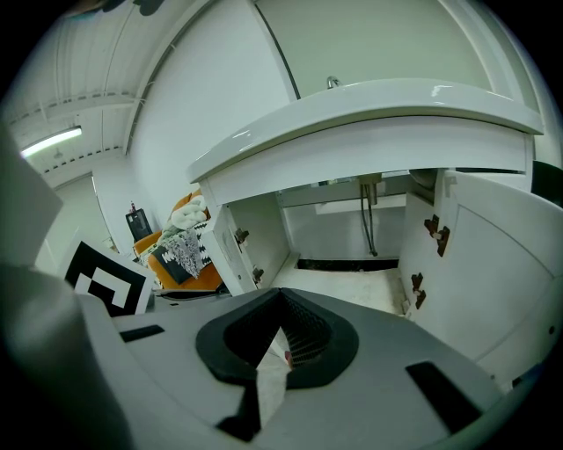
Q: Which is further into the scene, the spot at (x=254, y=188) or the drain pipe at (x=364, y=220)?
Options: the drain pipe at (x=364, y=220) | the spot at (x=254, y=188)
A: the drain pipe at (x=364, y=220)
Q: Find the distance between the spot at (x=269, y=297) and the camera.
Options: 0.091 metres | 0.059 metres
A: 0.091 metres
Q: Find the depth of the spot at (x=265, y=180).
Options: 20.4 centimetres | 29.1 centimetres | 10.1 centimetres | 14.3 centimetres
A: 29.1 centimetres
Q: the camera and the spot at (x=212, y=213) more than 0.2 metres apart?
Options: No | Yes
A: Yes
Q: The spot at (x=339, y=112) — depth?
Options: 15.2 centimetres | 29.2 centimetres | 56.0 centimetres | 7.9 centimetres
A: 15.2 centimetres
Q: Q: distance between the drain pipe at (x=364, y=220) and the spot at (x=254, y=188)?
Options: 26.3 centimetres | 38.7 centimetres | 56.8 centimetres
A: 56.8 centimetres
